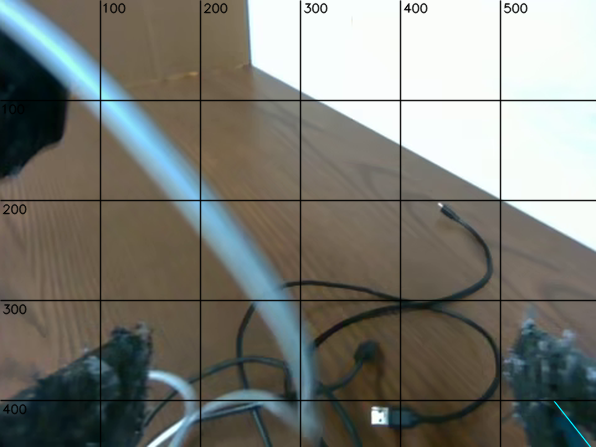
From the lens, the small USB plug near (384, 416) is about 30.7 centimetres away.
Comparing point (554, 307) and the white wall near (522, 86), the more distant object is the white wall near (522, 86).
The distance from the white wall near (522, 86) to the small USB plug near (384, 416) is 39.7 centimetres.
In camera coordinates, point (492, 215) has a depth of 50.7 centimetres.
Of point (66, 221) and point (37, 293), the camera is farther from point (66, 221).
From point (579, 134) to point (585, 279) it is 15.9 centimetres.
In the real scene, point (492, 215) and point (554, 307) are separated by 15.1 centimetres, point to point.
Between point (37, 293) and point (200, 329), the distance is 17.6 centimetres.
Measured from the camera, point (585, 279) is 41.8 centimetres away.
